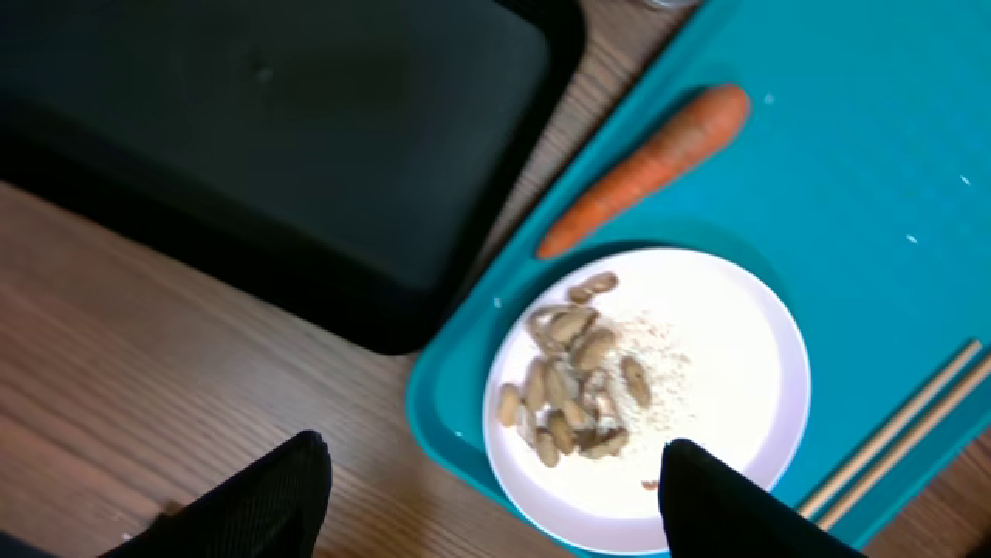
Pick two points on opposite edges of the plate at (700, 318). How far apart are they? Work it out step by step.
Real size ≈ 18.4 cm
Edge pixels: (499, 480), (788, 312)
Size in the image = √((788 - 499)² + (480 - 312)²) = 334 px
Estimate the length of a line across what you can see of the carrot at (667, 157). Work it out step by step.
Real size ≈ 12.3 cm
Edge pixels: (552, 256), (745, 91)
Size in the image = √((745 - 552)² + (256 - 91)²) = 254 px
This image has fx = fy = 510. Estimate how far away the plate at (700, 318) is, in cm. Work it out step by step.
Distance from the camera = focal length · real size / size in the image = 510 · 18.4 / 334 = 28.1 cm
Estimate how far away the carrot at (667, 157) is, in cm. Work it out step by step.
Distance from the camera = focal length · real size / size in the image = 510 · 12.3 / 254 = 24.7 cm
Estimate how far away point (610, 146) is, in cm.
26.2
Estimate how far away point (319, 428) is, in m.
0.29
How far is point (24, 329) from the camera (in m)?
0.27
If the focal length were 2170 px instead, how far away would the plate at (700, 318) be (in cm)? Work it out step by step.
Distance from the camera = focal length · real size / size in the image = 2170 · 18.4 / 334 = 119.5 cm
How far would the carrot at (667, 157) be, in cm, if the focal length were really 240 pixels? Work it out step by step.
Distance from the camera = focal length · real size / size in the image = 240 · 12.3 / 254 = 11.6 cm
